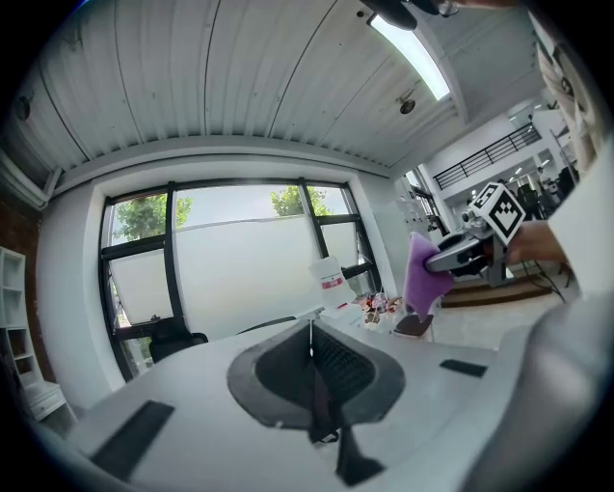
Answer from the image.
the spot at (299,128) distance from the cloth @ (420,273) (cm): 199.8
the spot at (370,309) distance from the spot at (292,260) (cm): 127.1
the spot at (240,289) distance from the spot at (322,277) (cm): 88.6
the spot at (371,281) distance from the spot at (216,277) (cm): 227.1
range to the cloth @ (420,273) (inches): 8.5
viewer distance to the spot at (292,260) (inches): 69.5
